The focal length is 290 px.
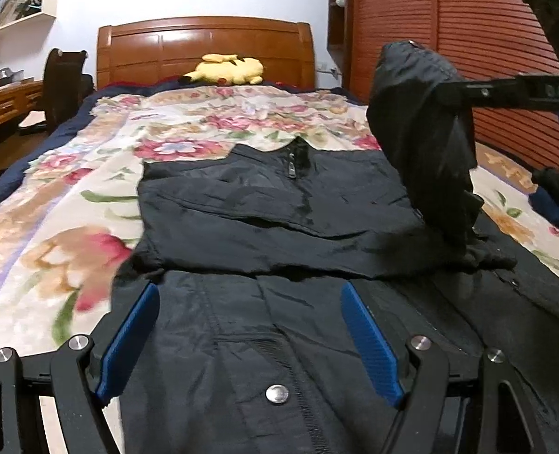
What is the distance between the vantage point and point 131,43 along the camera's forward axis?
4.226 ft

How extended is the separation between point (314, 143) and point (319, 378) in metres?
0.602

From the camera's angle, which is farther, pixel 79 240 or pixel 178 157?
pixel 178 157

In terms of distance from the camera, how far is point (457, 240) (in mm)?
272

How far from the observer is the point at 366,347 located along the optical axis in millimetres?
88

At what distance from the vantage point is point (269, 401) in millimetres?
150

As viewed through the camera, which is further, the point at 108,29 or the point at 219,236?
the point at 108,29

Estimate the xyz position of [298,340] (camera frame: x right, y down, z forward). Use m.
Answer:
(0.015, 0.081, 0.196)

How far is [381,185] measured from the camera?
458mm

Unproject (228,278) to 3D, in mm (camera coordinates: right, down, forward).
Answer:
(-46, 48, 259)

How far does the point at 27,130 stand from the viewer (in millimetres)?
924

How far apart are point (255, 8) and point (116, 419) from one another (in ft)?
6.698

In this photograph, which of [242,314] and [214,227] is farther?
[214,227]

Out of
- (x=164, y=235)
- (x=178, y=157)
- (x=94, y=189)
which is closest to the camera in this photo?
(x=164, y=235)

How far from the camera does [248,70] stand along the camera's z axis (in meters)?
1.388

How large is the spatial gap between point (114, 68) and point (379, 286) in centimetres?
178.4

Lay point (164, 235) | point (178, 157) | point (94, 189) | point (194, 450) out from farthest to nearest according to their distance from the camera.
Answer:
point (178, 157) → point (94, 189) → point (164, 235) → point (194, 450)

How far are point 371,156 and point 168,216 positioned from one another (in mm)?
414

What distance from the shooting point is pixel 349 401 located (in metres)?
0.142

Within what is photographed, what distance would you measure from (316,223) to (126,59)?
65.49 inches

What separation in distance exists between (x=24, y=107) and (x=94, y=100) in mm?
520

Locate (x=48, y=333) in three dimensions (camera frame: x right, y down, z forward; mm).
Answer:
(-189, 94, 171)

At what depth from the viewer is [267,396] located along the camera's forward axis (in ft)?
0.499
